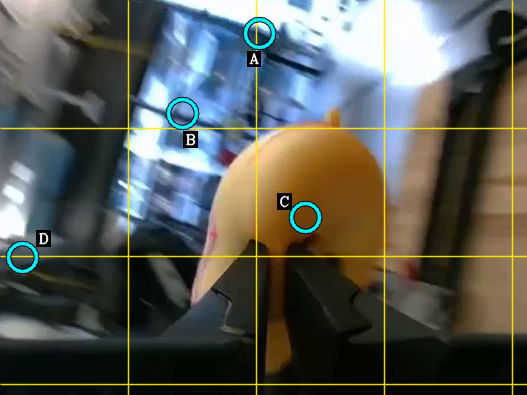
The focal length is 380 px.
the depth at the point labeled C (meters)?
0.11 meters
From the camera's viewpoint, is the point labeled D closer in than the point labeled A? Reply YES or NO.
YES
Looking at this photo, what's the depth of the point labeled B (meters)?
4.10 meters
